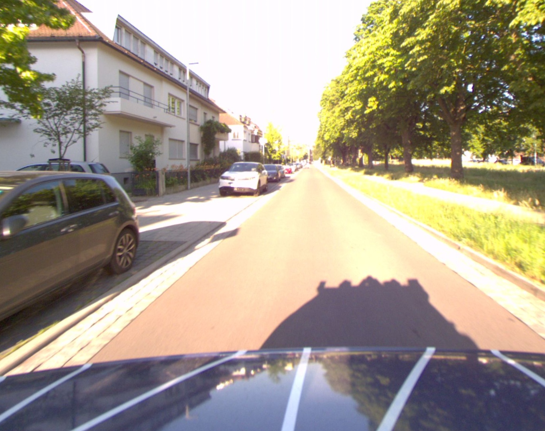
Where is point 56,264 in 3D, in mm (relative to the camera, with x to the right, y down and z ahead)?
(-2211, 481, 4141)

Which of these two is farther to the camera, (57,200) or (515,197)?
(515,197)

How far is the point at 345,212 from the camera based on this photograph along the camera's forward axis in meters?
12.7

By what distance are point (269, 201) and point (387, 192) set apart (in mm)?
5294

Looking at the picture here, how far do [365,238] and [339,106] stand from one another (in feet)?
88.5

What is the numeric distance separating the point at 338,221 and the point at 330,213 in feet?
6.10

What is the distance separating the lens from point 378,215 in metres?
11.9

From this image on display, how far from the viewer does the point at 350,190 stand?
891 inches

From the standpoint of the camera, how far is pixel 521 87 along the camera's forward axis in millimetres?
9665

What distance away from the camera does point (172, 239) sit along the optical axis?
861 cm

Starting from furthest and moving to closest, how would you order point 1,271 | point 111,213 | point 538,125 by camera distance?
point 538,125 → point 111,213 → point 1,271

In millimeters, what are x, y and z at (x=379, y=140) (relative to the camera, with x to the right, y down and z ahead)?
(10215, -7096, 33142)

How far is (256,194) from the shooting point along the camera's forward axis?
57.0ft

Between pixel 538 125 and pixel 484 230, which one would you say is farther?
pixel 538 125

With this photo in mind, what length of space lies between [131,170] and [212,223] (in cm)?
1161

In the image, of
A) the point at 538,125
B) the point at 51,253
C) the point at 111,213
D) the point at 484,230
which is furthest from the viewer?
the point at 538,125

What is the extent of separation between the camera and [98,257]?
4.92 meters

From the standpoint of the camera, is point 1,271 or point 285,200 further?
point 285,200

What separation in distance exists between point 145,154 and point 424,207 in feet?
42.3

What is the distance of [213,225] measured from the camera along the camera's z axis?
407 inches

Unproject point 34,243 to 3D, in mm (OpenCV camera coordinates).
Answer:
(-2319, 246, 3929)

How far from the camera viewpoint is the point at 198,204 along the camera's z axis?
1506 centimetres

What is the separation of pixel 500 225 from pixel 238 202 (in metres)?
10.3
